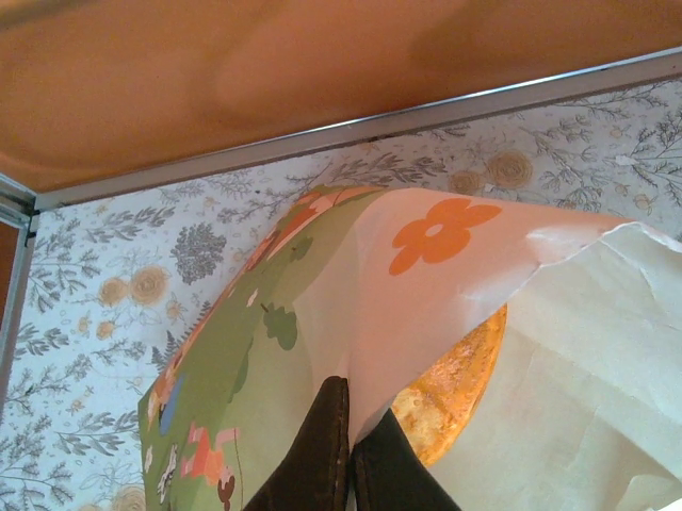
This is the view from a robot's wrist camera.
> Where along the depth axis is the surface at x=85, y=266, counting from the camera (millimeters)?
The depth is 432 mm.
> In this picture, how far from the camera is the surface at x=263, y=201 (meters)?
Looks like 0.413 m.
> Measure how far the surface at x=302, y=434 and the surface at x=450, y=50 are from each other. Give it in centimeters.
Somewhere around 38.9 cm.
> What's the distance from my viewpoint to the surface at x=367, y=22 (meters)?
About 0.343 m from the camera.
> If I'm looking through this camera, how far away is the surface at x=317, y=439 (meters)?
Approximately 0.065 m.
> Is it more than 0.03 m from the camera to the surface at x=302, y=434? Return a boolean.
true
